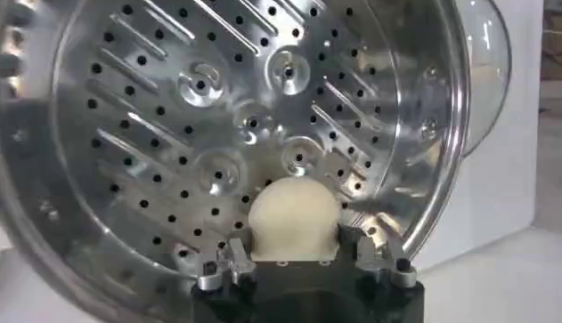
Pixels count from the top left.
Prompt: Compare the depth of the perforated tray seen at [200, 113] and pixel [489, 304]; which is closer to the camera?
Response: perforated tray seen at [200, 113]

Prompt: How much deeper does pixel [460, 277] sit in the image than pixel [23, 311]? Measure in inches. Leave out the unit.
Response: 5.4

Prompt: What's the range from the camera to pixel [172, 31]? Measure in inches. Leave out the unit.
Response: 8.3

Prompt: Say the depth of pixel [442, 83]. Measure in inches. Leave out the unit.
Response: 8.6

Prompt: Can you tell how far pixel [441, 125] is from the camera? Measure in inches. Leave out the unit.
Response: 8.9

Prompt: For this image, determine the depth of pixel [177, 173]. Measure in inches. Leave out the unit.
Response: 9.1

